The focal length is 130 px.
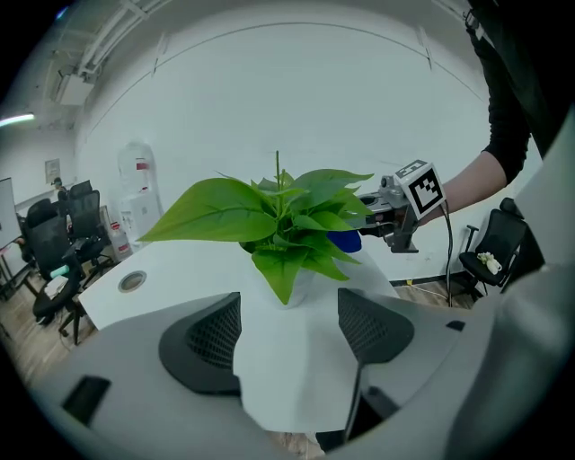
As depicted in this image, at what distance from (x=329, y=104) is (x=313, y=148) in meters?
0.31

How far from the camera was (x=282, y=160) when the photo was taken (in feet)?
2.69

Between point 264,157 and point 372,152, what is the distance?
0.71m

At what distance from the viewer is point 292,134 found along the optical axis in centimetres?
74.8

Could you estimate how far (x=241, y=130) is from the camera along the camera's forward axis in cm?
75.6

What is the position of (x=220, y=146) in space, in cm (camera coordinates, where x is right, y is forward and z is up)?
(-47.6, 80.5, 57.0)

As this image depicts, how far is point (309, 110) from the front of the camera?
675 millimetres

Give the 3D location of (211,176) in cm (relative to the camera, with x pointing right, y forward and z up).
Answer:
(-57.2, 89.0, 38.5)

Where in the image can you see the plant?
[278,225]

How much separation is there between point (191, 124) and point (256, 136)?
55.0cm

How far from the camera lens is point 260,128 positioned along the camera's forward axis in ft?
2.45

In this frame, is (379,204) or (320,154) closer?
(379,204)

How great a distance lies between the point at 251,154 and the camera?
816 mm

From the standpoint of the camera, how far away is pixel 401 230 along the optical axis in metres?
0.20

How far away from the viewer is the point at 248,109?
2.276 feet

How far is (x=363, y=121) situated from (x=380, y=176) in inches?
14.89
